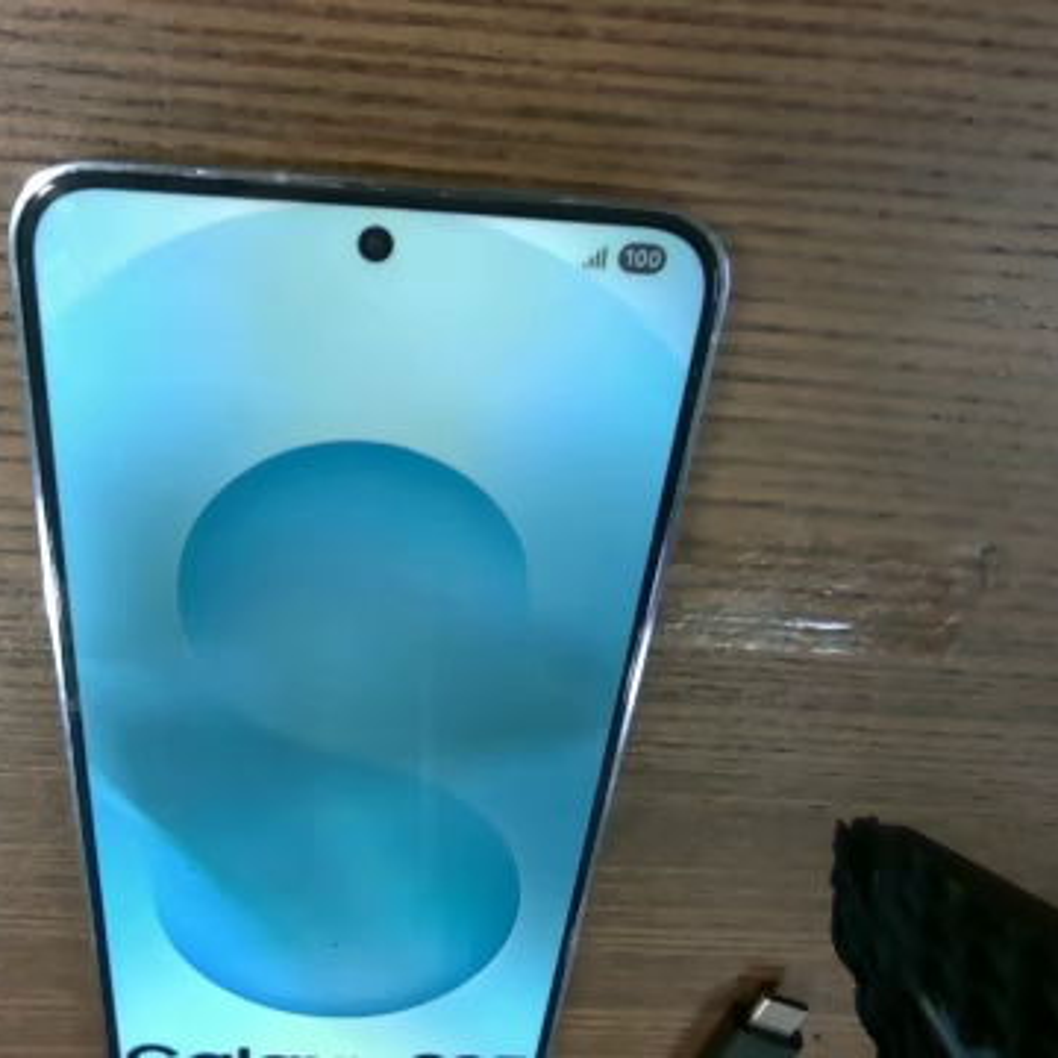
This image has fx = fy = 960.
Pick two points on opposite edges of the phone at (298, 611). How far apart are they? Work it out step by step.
Physical size ≈ 7.1 cm
Opposite edges: (48, 611), (650, 611)
Size in the image = 650 − 48 = 602 px
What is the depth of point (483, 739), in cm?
12.1
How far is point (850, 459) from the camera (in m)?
0.115
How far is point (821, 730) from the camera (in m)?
0.134
